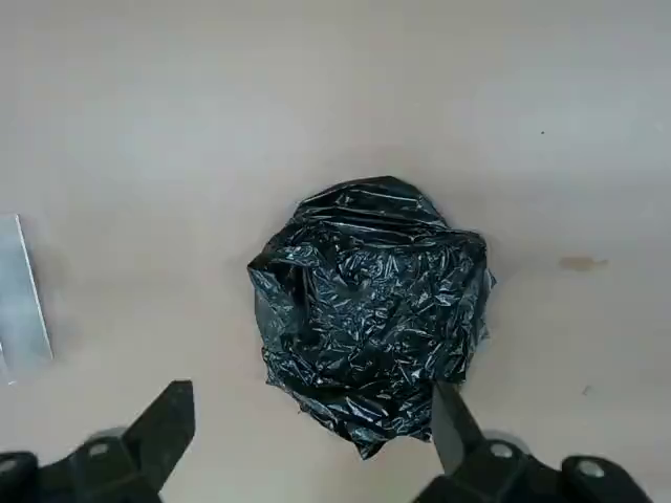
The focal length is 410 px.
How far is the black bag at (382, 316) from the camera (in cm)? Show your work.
Physical span ≈ 33.0 cm
Endpoints: (277, 235), (463, 379)
Span in the image = √((463 - 277)² + (379 - 235)²) = 235 px
Depth = focal length × physical span / span in the image = 410 × 33.0 / 235 = 57.6 cm
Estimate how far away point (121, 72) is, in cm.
54.8
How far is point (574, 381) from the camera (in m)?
0.621
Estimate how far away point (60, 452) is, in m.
0.686
